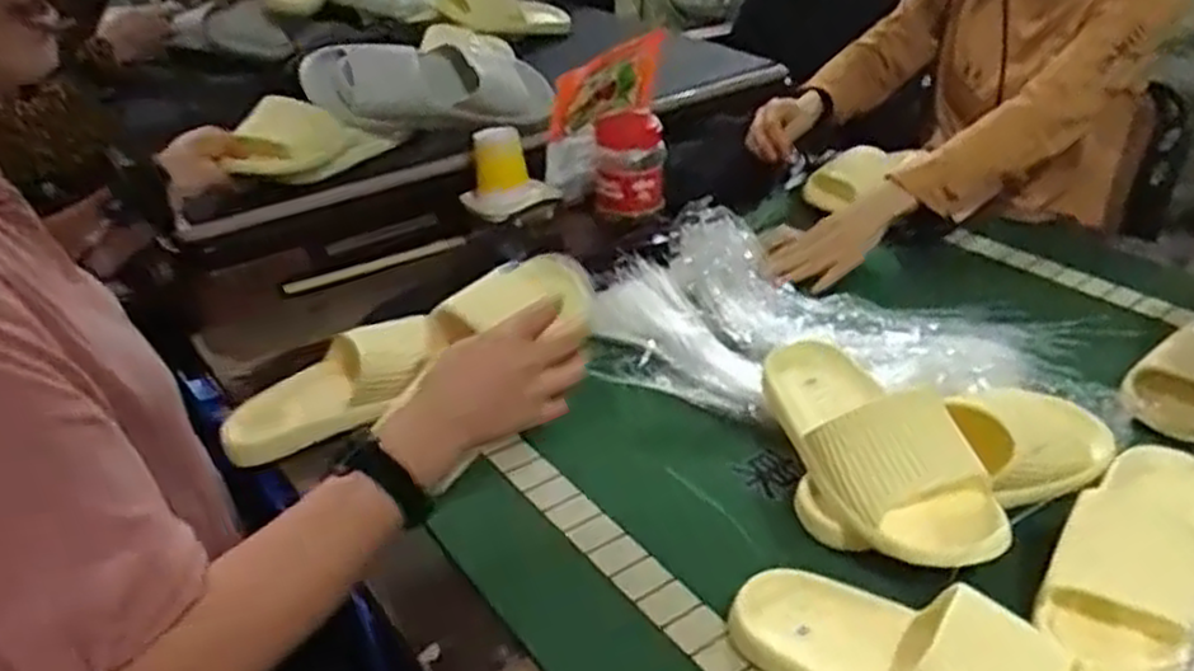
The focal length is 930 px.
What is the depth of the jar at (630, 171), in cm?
122.2
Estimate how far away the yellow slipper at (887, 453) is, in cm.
73.9
